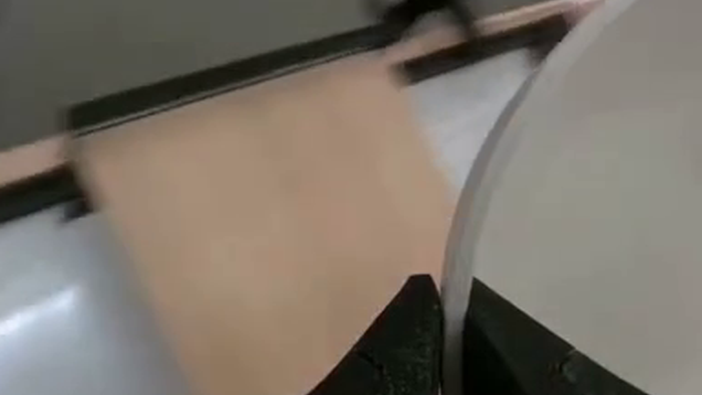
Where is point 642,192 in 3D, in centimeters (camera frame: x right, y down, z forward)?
(6.1, -0.1, 12.0)

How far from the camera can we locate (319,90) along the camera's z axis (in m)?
0.366

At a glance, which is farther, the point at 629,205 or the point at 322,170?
the point at 322,170

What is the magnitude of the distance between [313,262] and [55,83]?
1104mm

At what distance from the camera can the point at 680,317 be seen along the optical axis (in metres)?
0.128

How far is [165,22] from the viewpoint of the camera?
138.0cm

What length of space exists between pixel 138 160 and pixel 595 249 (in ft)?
0.804

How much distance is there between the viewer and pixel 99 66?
4.218 feet

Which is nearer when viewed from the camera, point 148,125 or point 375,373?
point 375,373

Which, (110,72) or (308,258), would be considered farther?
(110,72)

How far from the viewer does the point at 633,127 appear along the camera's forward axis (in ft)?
0.377

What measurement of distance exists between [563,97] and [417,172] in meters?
0.278

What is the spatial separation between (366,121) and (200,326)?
6.33 inches

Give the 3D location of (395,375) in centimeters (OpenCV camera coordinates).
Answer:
(0.5, 2.0, 6.7)

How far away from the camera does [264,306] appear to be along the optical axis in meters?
0.316

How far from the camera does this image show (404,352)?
7.4cm

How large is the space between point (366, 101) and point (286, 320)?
14.9 cm

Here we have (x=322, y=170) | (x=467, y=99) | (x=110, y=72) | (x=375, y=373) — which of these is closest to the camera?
(x=375, y=373)

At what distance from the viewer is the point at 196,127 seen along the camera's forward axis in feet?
1.061

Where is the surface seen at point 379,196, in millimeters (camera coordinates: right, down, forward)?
(18, -1, 366)

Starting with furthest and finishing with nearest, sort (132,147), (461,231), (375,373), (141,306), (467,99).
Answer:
1. (467,99)
2. (141,306)
3. (132,147)
4. (461,231)
5. (375,373)

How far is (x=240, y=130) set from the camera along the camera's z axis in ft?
1.098

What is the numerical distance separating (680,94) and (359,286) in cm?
24.8
